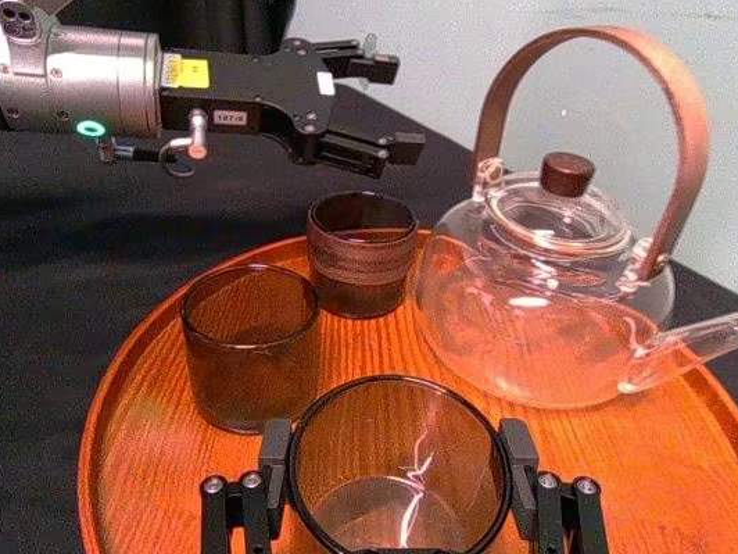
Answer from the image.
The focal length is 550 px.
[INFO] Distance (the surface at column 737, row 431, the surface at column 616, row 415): 59 mm
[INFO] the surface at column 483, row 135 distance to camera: 326 mm
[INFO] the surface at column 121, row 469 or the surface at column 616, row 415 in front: the surface at column 121, row 469
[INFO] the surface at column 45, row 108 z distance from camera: 290 mm
